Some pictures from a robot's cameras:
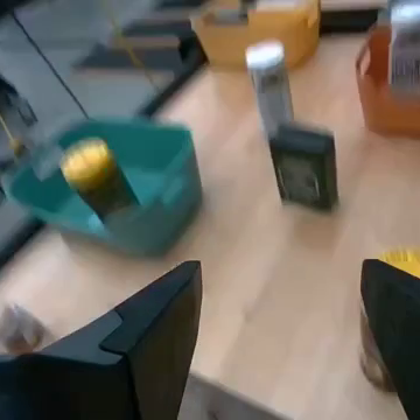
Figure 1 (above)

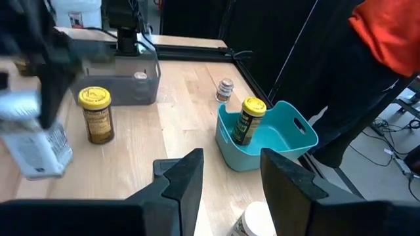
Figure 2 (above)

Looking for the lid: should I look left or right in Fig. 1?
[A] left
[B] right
[B] right

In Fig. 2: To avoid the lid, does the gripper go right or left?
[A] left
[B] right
[B] right

